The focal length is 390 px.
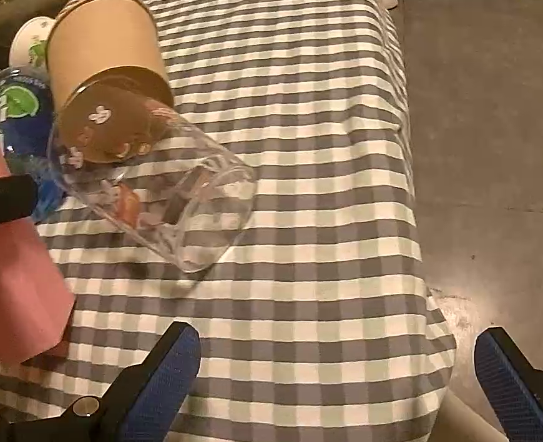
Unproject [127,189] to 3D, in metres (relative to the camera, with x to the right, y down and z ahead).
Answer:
(-0.061, -0.013, 0.154)

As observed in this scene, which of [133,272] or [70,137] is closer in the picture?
[70,137]

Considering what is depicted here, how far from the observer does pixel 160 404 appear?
0.085m

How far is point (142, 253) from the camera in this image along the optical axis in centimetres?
20.2

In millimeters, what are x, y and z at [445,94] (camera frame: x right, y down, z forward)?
(424, -320, 854)

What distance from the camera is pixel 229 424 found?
15.2 centimetres

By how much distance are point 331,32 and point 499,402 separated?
256mm

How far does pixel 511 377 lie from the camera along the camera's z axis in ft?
0.243

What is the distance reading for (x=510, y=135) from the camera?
0.761 m

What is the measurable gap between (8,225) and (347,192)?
167mm

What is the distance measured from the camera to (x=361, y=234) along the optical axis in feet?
0.585

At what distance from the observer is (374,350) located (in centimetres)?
15.2

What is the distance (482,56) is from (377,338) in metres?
1.050

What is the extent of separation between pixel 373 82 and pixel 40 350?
24.1cm

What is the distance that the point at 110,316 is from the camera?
0.188 m

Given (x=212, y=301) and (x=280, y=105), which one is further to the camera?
(x=280, y=105)

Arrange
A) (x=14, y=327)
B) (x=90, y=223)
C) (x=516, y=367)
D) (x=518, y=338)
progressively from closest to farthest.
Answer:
(x=516, y=367) → (x=14, y=327) → (x=90, y=223) → (x=518, y=338)
